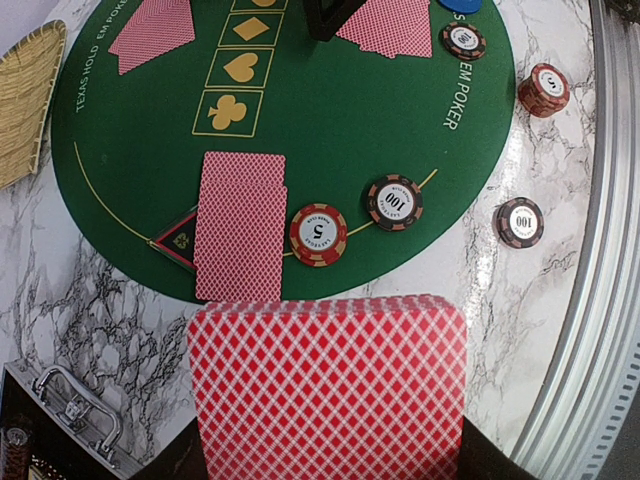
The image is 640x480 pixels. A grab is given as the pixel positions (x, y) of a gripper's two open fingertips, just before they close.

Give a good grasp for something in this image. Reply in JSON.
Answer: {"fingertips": [[515, 69], [563, 122]]}

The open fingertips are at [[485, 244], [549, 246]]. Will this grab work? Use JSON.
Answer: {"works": false, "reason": "slips"}

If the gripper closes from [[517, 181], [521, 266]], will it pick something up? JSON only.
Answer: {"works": true}

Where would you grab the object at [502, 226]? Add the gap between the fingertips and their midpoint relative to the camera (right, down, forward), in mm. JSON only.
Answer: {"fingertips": [[508, 185], [527, 261]], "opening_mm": 62, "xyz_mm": [152, -19, 236]}

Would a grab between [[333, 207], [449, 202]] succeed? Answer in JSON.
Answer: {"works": false, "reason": "blocked"}

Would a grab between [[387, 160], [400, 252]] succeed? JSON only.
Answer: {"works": true}

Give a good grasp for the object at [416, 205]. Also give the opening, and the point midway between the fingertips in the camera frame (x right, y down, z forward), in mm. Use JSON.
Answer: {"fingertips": [[360, 179], [425, 231]], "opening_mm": 61, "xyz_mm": [49, -31, 242]}

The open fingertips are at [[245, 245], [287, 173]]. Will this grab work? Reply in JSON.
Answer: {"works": false, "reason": "misses"}

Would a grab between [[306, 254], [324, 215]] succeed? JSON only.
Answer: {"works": false, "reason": "too_narrow"}

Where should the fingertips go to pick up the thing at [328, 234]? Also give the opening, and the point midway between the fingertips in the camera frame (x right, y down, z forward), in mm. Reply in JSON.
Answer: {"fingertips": [[284, 264], [353, 208]], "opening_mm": 64, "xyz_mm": [-5, -7, 244]}

